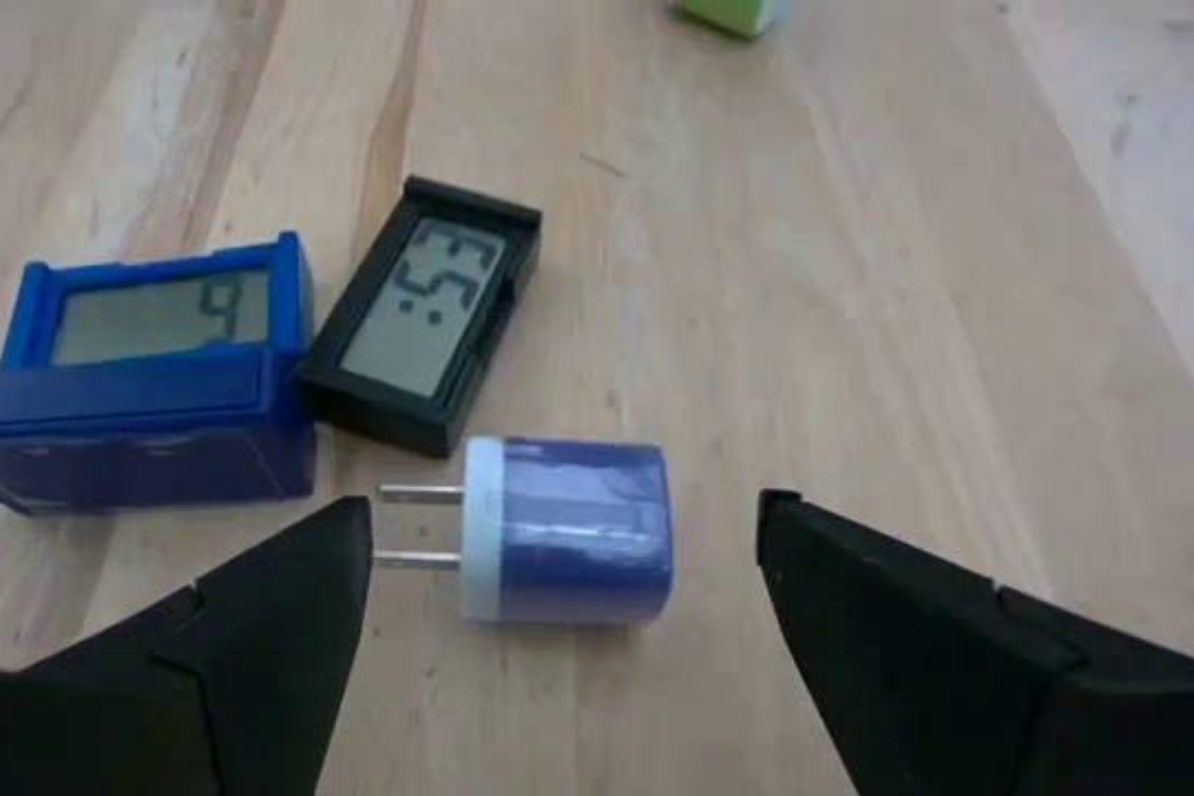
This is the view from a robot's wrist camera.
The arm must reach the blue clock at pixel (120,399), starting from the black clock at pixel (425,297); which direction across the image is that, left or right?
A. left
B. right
A.
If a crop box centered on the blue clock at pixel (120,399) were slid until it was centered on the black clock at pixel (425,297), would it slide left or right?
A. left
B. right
B.
